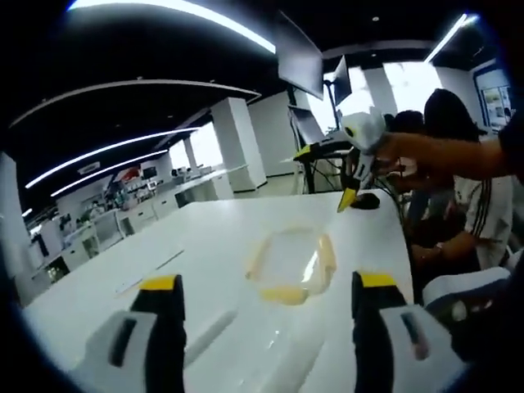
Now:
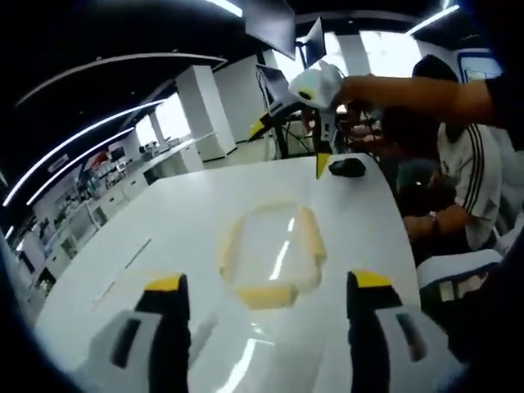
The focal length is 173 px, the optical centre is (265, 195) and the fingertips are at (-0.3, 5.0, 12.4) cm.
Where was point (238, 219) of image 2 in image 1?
[265, 238]
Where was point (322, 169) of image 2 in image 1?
[347, 203]
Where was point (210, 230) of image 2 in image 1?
[240, 246]
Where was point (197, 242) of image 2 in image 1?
[228, 254]
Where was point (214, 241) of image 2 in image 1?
[244, 254]
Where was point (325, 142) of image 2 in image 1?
[356, 180]
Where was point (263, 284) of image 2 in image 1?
[281, 286]
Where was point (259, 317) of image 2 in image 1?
[275, 311]
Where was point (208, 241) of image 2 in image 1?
[238, 253]
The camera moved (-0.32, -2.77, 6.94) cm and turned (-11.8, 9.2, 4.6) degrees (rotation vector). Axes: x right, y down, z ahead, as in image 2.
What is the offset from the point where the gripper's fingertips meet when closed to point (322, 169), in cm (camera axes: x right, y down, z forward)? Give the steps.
Match in image 1: (347, 203)
Lens distortion: too large to triangulate
Estimated depth ≈ 29.1 cm
Right of the camera ≈ 10.3 cm
Down from the camera ≈ -4.7 cm
Offset = (right, down, depth) - fingertips = (10.3, -4.7, 29.1) - (-0.3, 5.0, 12.4) = (10.6, -9.7, 16.7) cm
Would closing now pinch that exact spot? no
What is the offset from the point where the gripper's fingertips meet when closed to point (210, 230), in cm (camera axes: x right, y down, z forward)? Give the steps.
Match in image 1: (240, 246)
Lens distortion: small
With the camera's turn undone = (240, 246) rotated by (11.8, -9.2, -4.6) degrees = (215, 213)
Parallax in y = 213 - 230 = -17 px
Pixels from centre = 213 - 195 = 18 px
Depth = (focal length * move down - pixels from centre * move ahead) / parallax = (173 * (-2.77) - 18 * 6.94) / (-17) = (-479.21 - 124.92) / (-17) = -604.13 / (-17) = 35.5 cm
Right of the camera ≈ -11.9 cm
Down from the camera ≈ 7.5 cm
Offset = (right, down, depth) - fingertips = (-11.9, 7.5, 35.5) - (-0.3, 5.0, 12.4) = (-11.6, 2.5, 23.1) cm
Would closing now pinch that exact spot? no
